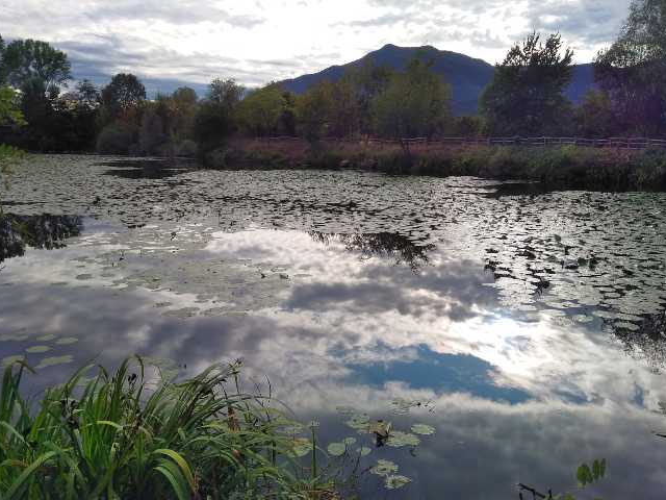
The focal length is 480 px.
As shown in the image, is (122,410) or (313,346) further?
(313,346)

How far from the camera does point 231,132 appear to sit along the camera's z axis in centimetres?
5979

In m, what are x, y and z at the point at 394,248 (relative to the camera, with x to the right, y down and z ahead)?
(1.72, -0.05, 13.16)

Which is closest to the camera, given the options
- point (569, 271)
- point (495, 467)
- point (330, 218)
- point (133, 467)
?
point (133, 467)

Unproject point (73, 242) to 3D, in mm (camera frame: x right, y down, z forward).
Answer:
(-6950, -211, 12980)

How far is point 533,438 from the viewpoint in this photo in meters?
4.88

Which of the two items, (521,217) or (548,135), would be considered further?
(548,135)

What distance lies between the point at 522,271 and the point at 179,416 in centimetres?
899

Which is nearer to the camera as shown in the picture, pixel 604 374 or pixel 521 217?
pixel 604 374

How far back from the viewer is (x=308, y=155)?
49.3 metres

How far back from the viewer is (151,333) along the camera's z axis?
741 centimetres

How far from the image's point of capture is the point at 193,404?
3.33 metres

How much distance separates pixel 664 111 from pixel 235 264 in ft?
144

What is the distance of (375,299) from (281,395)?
379 centimetres

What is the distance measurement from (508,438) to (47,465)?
4111 millimetres

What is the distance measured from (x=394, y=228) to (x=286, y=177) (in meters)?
19.8

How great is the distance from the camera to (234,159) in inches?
2142

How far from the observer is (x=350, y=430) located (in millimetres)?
4989

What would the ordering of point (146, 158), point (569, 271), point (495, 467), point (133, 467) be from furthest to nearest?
point (146, 158) → point (569, 271) → point (495, 467) → point (133, 467)

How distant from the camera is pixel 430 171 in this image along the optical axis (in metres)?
39.6

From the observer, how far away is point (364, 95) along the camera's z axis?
73.5 m

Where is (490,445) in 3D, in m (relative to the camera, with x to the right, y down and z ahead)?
(1.60, 1.98, 4.78)

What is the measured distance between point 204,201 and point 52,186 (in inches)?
385
